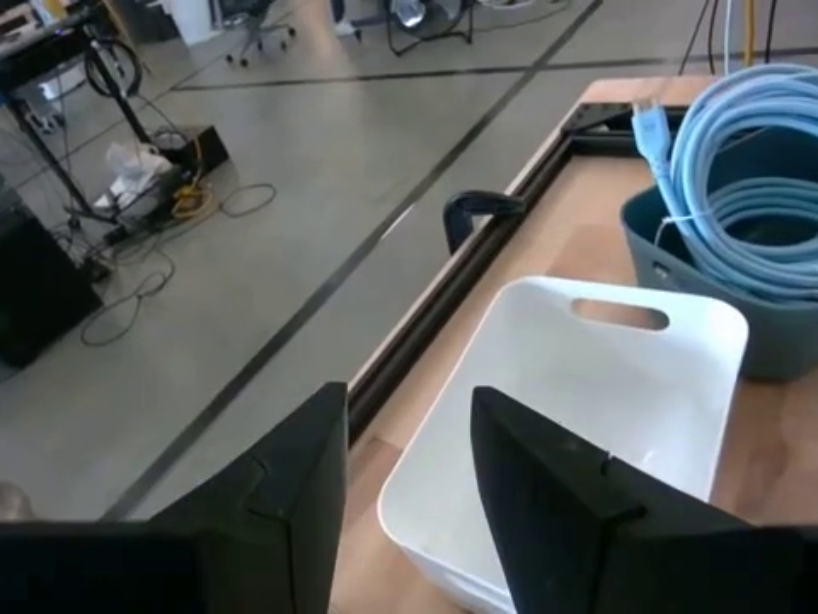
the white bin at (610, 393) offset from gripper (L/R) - 16 cm to the right
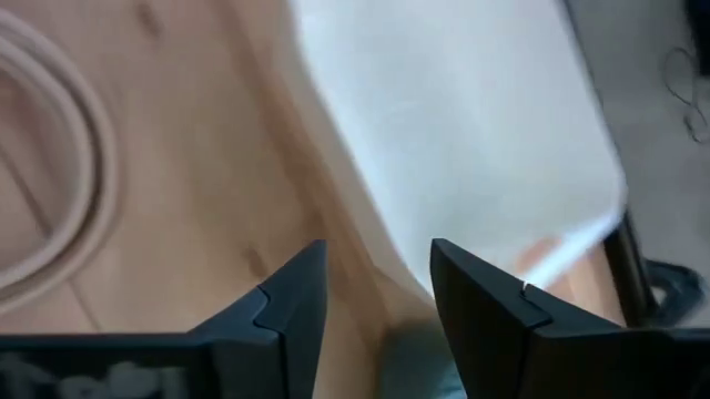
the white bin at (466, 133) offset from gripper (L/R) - 7 cm to the right
